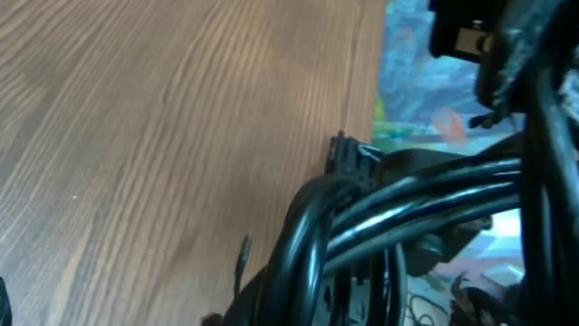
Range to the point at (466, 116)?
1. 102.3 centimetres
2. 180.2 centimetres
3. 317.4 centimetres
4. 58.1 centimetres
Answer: 1.
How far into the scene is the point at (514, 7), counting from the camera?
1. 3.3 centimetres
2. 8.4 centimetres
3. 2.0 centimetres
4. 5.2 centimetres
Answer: 2.
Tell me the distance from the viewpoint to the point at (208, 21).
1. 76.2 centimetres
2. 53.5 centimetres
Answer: 2.
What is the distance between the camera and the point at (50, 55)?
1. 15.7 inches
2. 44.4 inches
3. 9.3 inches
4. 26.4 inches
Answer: 1.
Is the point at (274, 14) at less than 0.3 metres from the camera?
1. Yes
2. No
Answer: 2.
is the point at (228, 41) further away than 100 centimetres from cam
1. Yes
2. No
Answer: 2.
